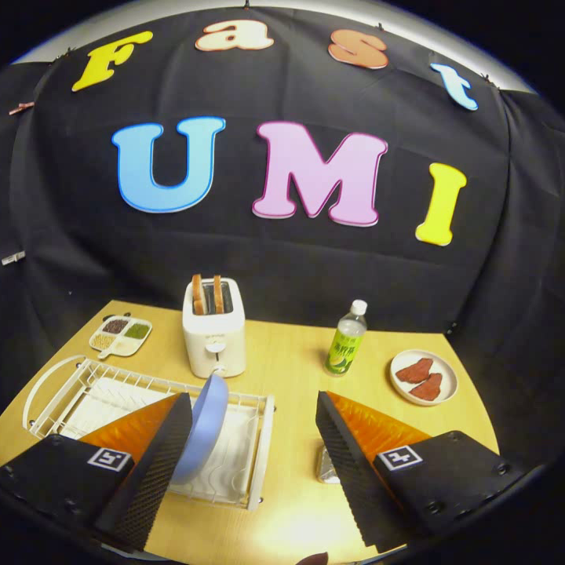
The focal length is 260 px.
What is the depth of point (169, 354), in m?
0.590
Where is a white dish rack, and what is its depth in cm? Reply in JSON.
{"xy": [104, 392], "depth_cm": 43.9}
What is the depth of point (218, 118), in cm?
52.3
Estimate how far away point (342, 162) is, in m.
0.580
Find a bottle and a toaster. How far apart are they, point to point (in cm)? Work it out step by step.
Bottle: at (346, 340), depth ~ 49.8 cm
Toaster: at (214, 333), depth ~ 46.3 cm
Offset in the image plane ~ 26.2 cm
Depth offset = 49.8 - 46.3 = 3.5 cm
Distance = sqrt(offset in the image plane**2 + depth offset**2) = sqrt(26.2**2 + 3.5**2) = 26.4 cm
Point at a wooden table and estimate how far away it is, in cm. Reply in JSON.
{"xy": [292, 369], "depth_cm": 57.4}
